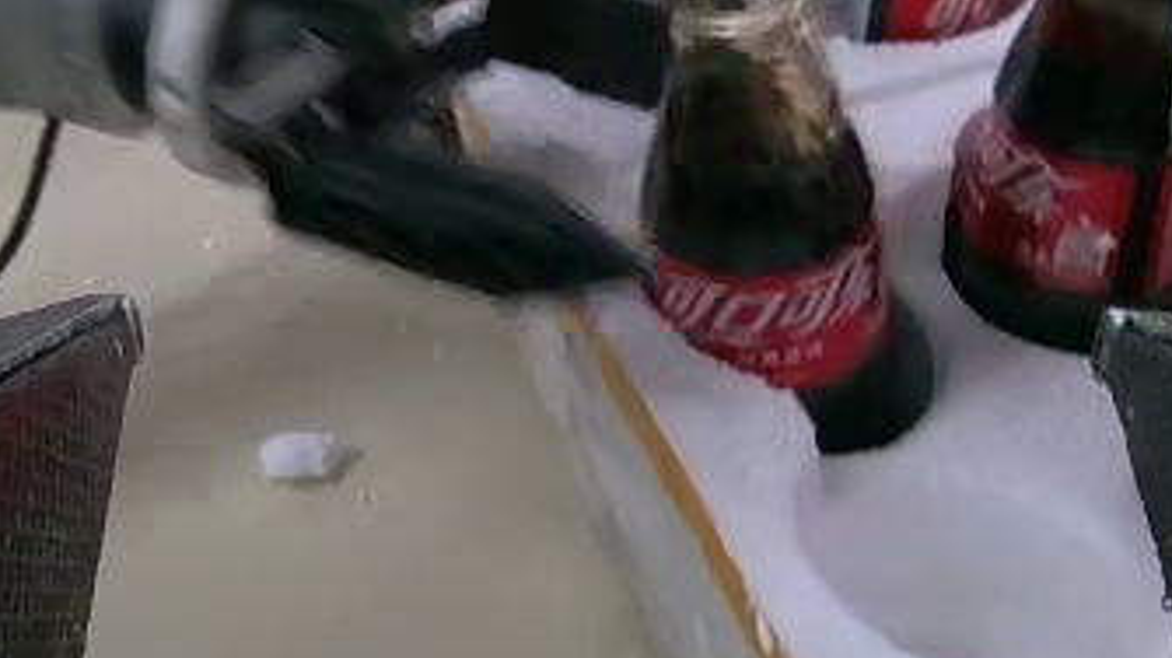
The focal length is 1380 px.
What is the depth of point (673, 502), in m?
0.28
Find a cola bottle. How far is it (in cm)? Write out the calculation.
Position in the image: (771, 278)
Endpoints: (646, 207), (861, 147)
Apparent size = √((861 − 646)² + (207 − 147)²) = 223 px
Actual size ≈ 4.5 cm
Depth = focal length × actual size ÷ apparent size = 1380 × 4.5 ÷ 223 = 27.8 cm
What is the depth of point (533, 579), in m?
0.36
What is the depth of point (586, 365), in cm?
32.5
